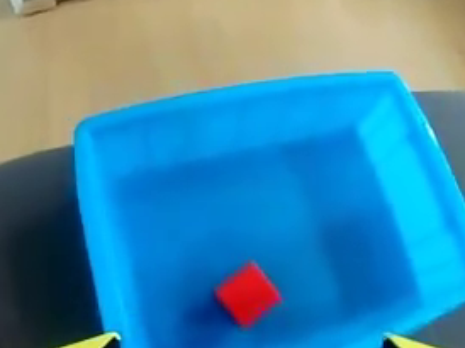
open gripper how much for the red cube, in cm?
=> 3.2
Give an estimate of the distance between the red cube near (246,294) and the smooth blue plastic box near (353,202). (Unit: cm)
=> 11.9
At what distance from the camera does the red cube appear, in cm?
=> 20.6
